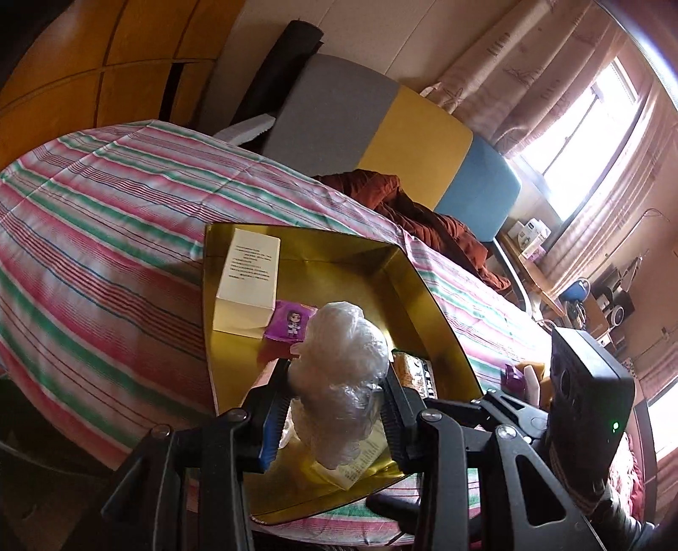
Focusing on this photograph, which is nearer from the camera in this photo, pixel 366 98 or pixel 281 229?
pixel 281 229

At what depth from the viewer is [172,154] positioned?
393 mm

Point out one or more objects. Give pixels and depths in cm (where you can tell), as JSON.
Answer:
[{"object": "striped bedspread", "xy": [93, 211]}, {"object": "brown quilt", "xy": [428, 221], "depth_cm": 69.2}, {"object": "crumpled clear plastic bag", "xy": [343, 360]}]

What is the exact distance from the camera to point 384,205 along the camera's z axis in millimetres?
670

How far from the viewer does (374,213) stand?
0.56 metres

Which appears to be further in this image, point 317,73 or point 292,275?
point 317,73

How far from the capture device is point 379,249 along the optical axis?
37.7 centimetres

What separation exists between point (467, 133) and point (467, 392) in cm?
109.1

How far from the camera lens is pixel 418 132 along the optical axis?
0.87 m

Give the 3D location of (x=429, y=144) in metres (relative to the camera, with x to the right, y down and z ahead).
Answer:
(0.400, -0.626, 0.892)

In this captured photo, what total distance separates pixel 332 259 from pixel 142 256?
254mm

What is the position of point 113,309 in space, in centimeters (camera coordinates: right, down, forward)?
(-21.7, 1.3, 19.0)

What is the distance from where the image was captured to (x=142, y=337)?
192mm

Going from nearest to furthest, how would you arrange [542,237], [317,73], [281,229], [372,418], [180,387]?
1. [372,418]
2. [180,387]
3. [281,229]
4. [317,73]
5. [542,237]

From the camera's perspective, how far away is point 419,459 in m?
0.07

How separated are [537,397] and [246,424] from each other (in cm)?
51.7

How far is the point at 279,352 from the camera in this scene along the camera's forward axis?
0.25 m

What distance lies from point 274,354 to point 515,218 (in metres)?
1.73
